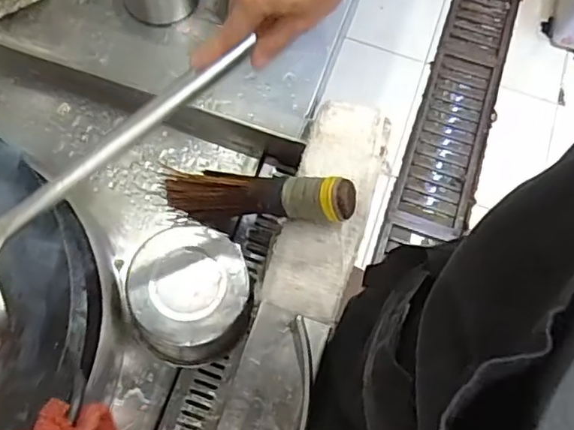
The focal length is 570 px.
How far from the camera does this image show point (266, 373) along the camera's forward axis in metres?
0.626

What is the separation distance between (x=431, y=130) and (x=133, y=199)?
3.804 feet

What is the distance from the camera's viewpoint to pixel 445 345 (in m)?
0.350

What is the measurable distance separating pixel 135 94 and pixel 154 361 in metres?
0.361

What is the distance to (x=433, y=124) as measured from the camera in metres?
1.730

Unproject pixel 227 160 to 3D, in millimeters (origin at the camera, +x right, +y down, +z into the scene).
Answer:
(-85, -77, 811)

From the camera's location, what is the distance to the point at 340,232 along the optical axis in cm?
66.3

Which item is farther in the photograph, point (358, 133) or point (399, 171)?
point (399, 171)

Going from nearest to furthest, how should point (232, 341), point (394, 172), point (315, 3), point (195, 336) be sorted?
point (315, 3) → point (195, 336) → point (232, 341) → point (394, 172)

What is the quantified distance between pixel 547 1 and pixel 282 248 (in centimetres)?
172.5

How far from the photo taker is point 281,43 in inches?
17.57

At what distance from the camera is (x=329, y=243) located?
0.661m

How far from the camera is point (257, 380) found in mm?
624

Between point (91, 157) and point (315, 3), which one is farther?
point (91, 157)

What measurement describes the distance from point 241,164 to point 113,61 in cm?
22.9

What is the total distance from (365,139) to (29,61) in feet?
1.649

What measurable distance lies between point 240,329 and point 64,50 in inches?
17.75

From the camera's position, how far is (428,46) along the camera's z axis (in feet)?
5.932

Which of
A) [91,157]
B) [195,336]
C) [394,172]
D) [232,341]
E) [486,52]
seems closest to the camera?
[91,157]

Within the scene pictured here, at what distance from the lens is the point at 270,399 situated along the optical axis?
0.618 m

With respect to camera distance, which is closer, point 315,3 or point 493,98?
point 315,3

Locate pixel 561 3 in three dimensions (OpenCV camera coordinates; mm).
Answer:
(830, -643, 1768)

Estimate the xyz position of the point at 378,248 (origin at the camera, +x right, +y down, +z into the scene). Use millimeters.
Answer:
(243, 89, 1559)
